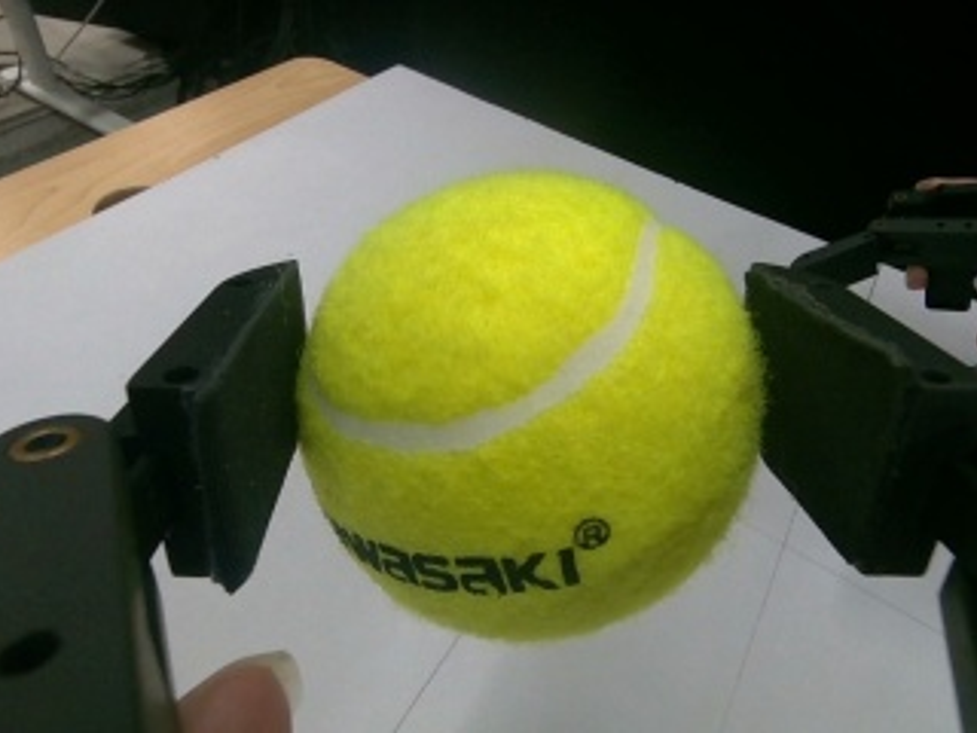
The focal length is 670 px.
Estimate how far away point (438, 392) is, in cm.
6.6
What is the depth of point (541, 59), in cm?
124.5
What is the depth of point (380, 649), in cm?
23.1
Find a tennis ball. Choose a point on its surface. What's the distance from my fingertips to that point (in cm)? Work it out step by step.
Where the fingertips would meet: pixel (508, 338), depth ≈ 10.8 cm
Tennis ball: pixel (529, 398), depth ≈ 6.4 cm
Ahead = object depth - fingertip depth = 6.4 - 10.8 = -4.4 cm
Right of the fingertips ≈ 0.0 cm
Down from the fingertips ≈ 0.8 cm
Distance = √(ahead² + right² + down²) = √((-4.4)² + 0.0² + 0.8²) = 4.5 cm
